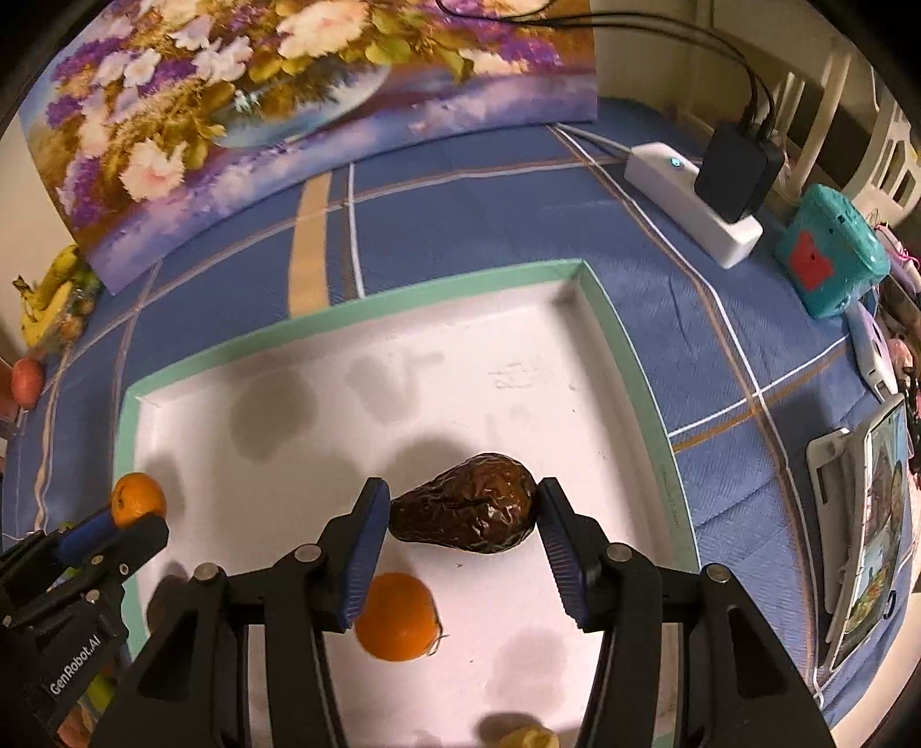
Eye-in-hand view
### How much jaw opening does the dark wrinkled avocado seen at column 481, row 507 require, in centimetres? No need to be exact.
around 3 cm

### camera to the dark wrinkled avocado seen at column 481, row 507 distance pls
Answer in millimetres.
around 98 mm

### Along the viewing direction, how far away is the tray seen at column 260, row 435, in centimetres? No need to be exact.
around 16 cm

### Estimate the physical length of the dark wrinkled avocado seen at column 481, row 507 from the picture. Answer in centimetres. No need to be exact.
around 4 cm

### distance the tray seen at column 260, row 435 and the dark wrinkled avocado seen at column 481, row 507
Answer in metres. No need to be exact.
around 0.13 m

